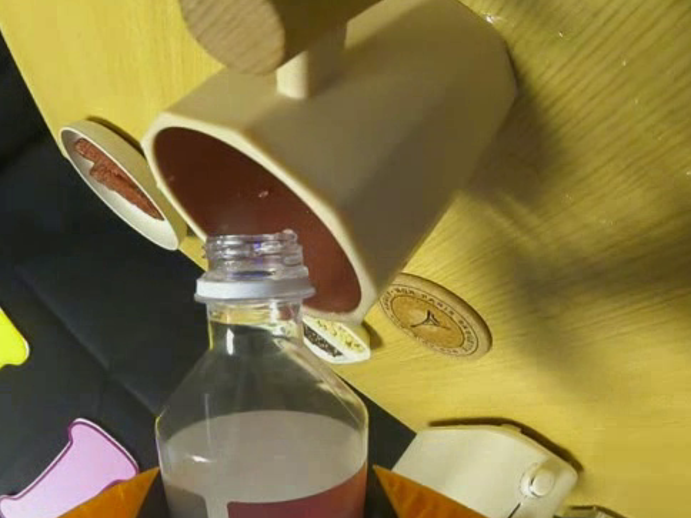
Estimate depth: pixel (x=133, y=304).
27.5 inches
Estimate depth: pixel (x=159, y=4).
8.1 inches
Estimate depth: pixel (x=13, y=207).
29.2 inches
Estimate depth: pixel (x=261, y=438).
4.1 inches
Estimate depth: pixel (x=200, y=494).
3.9 inches
